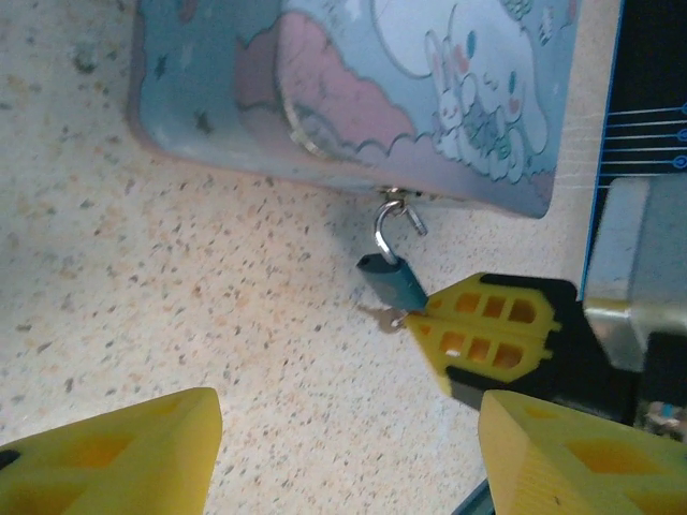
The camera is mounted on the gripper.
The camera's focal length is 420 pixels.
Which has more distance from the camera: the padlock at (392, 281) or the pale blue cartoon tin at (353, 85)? The padlock.
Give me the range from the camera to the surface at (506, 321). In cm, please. 16.4 centimeters.
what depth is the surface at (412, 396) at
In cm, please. 27.6 centimeters.
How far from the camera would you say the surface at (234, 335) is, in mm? 165 millimeters.
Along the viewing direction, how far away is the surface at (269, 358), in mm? 180 millimeters.
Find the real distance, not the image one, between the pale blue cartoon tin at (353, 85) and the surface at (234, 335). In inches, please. 4.4 inches.
